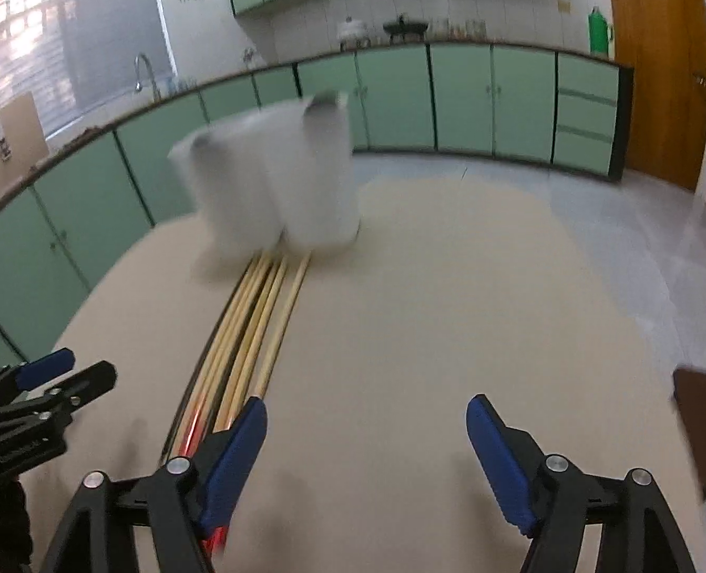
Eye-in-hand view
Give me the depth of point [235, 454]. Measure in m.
0.08
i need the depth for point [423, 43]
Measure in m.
1.44
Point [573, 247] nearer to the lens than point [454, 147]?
yes
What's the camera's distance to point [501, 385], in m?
0.15
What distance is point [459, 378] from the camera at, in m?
0.16
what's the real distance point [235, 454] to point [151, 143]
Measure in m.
1.57
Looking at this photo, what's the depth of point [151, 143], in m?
1.16
